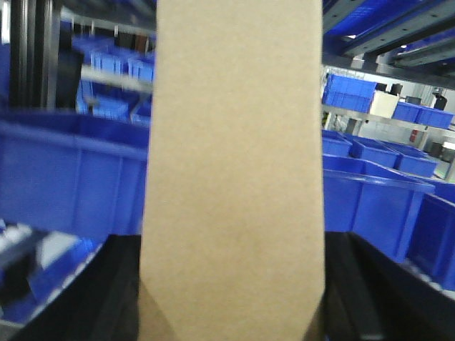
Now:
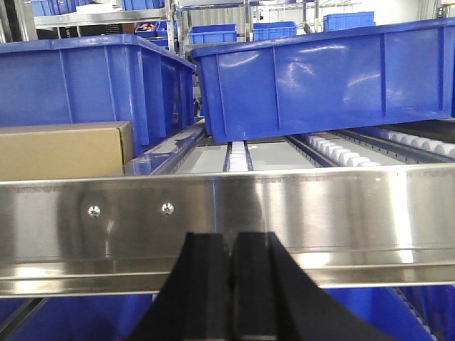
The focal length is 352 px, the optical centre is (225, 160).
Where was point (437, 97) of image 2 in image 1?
[394, 243]
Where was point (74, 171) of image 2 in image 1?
hidden
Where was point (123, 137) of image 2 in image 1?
hidden
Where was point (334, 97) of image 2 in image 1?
hidden
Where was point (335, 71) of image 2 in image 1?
hidden
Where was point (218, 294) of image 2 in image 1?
on the gripper
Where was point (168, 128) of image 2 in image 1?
hidden
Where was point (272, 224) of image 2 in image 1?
out of view
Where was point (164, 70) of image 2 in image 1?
hidden
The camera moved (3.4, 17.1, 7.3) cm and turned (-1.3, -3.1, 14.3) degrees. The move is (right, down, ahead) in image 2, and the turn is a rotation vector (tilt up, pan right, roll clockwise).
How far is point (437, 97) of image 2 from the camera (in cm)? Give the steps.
Match in image 1: (394, 243)
Lens distortion: small
Without the rotation = (394, 243) rotated by (1.3, 3.1, -14.3) degrees = (432, 189)
Parallax in y = 189 - 97 = 92 px
Pixels from centre = 189 - 160 = 29 px
Depth = (focal length * move down - pixels from centre * move ahead) / parallax = (352 * 17.1 - 29 * 7.3) / 92 = (6019.2 - 211.7) / 92 = 5807.5 / 92 = 63.1 cm
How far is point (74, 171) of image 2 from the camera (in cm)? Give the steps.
Match in image 1: hidden, so can't triangulate
Depth by eye ≈ 36.2 cm
